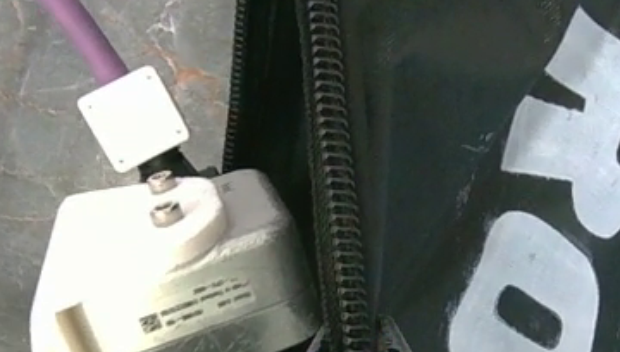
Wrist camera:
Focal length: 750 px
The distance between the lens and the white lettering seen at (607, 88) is 21.4 centimetres.
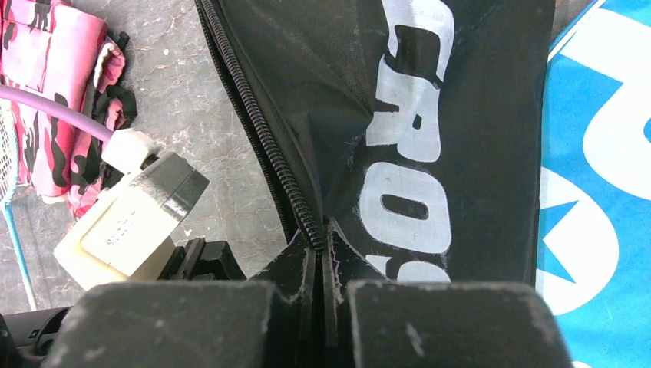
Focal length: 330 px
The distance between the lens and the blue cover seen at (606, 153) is 18.4 centimetres.
